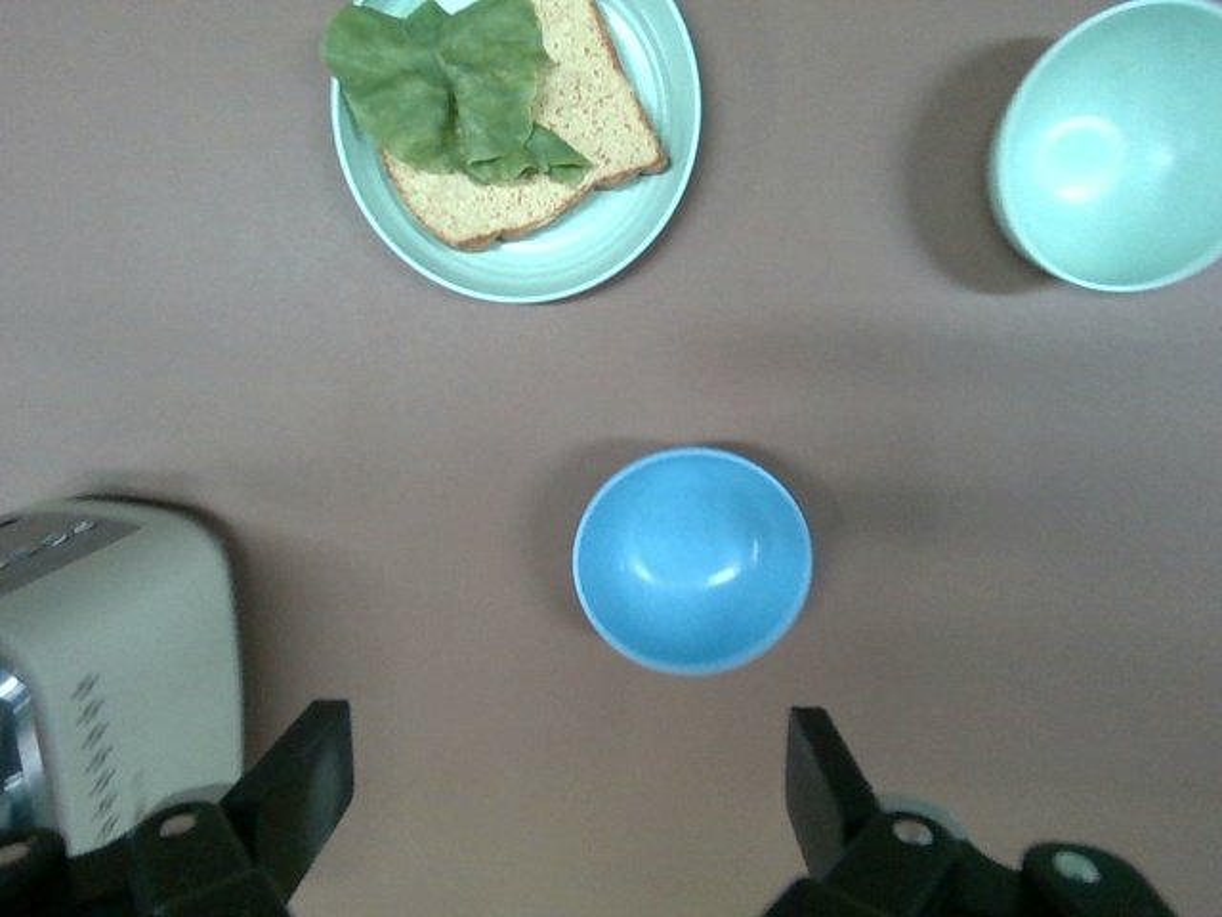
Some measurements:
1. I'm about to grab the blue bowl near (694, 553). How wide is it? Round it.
Approximately 5 in
